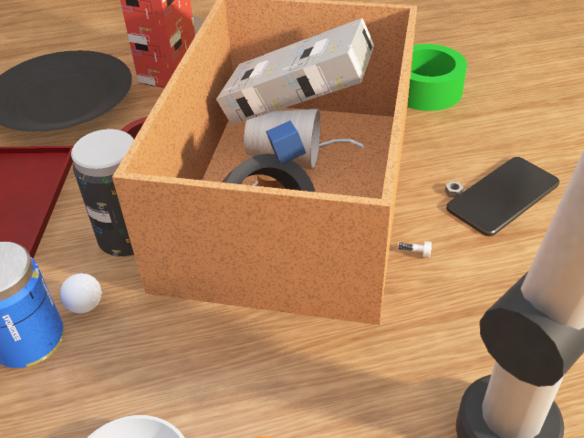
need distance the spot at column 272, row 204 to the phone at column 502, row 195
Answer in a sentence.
As the crow flies, the spot at column 272, row 204 to the phone at column 502, row 195 is 35.3 cm.
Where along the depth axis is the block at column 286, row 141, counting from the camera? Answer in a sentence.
The estimated depth of the block at column 286, row 141 from the camera is 71.8 cm.
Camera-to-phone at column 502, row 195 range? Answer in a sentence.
The estimated depth of the phone at column 502, row 195 from the camera is 83.6 cm.
